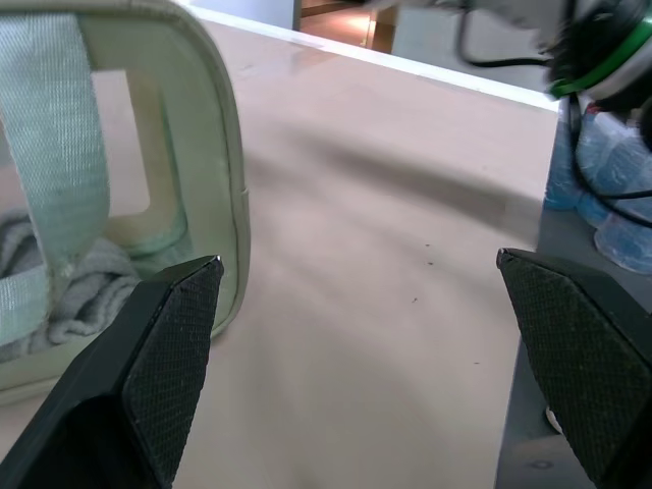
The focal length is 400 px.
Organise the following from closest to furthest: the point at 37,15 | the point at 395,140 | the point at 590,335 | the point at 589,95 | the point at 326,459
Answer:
1. the point at 590,335
2. the point at 37,15
3. the point at 326,459
4. the point at 589,95
5. the point at 395,140

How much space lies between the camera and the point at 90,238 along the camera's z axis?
5.61 inches

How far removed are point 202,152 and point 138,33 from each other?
4.8cm

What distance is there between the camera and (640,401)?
58 millimetres

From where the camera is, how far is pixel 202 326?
0.086 metres

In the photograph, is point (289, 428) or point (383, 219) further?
point (383, 219)

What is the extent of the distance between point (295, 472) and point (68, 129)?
15.4cm

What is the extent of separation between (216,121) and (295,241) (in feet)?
0.429

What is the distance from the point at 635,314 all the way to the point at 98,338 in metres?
0.089

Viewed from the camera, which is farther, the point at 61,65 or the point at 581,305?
the point at 61,65

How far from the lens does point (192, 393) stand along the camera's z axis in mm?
77

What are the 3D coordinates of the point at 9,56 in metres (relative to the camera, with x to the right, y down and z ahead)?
(-0.088, -0.052, 0.109)

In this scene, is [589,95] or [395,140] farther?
[395,140]

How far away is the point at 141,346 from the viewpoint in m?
0.063

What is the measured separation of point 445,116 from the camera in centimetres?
48.1

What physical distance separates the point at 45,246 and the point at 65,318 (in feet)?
0.146

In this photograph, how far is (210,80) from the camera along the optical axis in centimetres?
15.0

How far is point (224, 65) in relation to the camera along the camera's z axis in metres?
0.149

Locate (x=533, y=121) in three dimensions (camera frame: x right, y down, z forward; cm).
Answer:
(26.3, -15.8, 50.7)

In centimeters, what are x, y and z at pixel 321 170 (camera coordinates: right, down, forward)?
(-0.5, -6.7, 35.8)

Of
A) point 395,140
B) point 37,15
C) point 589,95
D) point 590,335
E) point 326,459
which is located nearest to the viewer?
point 590,335

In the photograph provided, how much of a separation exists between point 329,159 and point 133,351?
0.329 meters

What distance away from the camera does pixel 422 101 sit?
51.6cm
